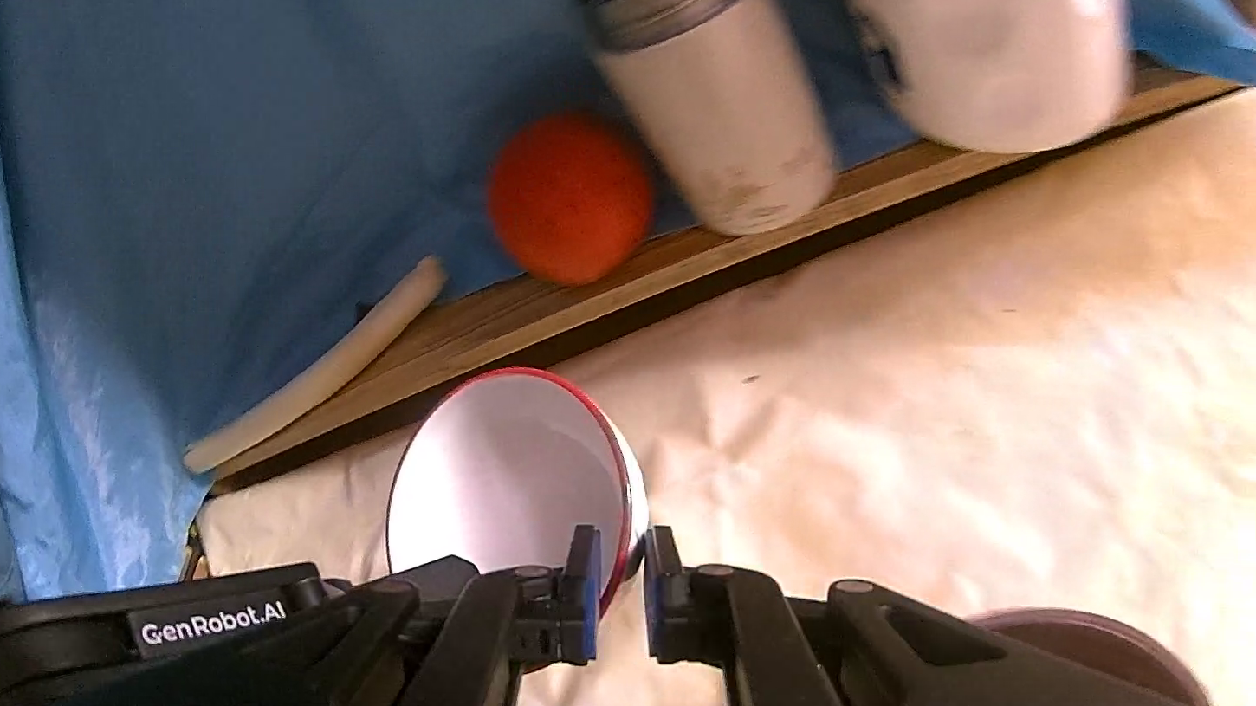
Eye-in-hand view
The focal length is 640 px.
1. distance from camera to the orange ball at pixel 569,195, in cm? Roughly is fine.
Looks like 25 centimeters.
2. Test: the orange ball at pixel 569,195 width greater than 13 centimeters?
No
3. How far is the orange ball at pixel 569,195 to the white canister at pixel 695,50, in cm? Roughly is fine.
roughly 8 centimeters
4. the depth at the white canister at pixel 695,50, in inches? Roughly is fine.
7 inches or so.
